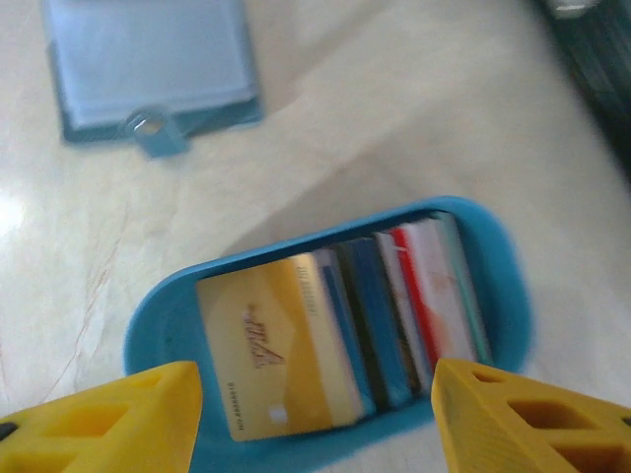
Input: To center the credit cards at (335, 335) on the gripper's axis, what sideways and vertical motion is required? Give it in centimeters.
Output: 1.0 cm right and 5.5 cm down
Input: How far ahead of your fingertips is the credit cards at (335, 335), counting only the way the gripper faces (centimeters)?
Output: 8.2 cm
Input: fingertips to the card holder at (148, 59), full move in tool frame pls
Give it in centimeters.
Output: 8.9 cm left, 6.7 cm up and 15.7 cm forward
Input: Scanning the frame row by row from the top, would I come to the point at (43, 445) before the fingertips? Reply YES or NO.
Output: NO
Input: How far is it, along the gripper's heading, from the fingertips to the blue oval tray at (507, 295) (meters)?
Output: 0.100 m
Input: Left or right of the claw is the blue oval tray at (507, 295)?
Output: right
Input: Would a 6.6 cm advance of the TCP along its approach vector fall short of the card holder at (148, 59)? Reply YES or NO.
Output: YES
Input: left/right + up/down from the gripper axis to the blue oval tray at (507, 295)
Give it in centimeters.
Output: 10.0 cm right and 4.3 cm down
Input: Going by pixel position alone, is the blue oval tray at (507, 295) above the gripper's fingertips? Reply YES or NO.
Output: YES
